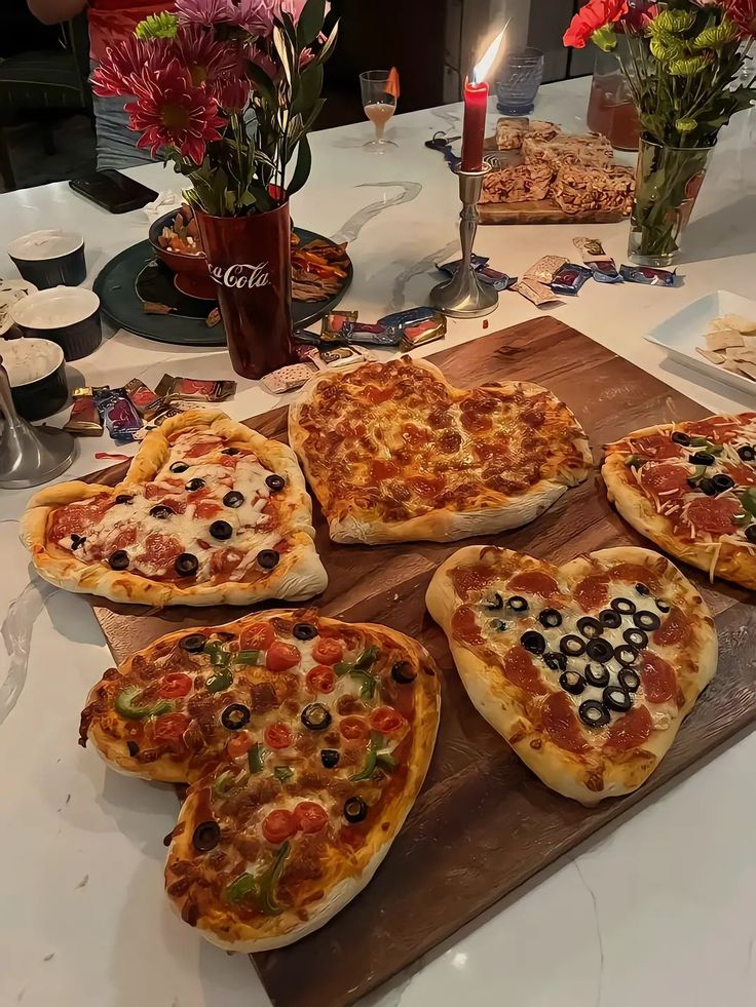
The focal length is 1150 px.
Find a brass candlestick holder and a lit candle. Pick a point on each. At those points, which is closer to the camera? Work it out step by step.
Brass candlestick holder: at (465, 277), depth ≈ 134.9 cm
Lit candle: at (478, 109), depth ≈ 119.1 cm
Compare the depths: 119.1 < 134.9
Answer: lit candle
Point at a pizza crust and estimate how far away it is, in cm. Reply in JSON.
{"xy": [154, 592], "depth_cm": 99.5}
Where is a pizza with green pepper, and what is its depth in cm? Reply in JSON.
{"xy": [271, 763], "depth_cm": 88.0}
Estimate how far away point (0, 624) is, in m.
1.008
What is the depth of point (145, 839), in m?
0.886
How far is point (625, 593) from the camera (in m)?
0.992
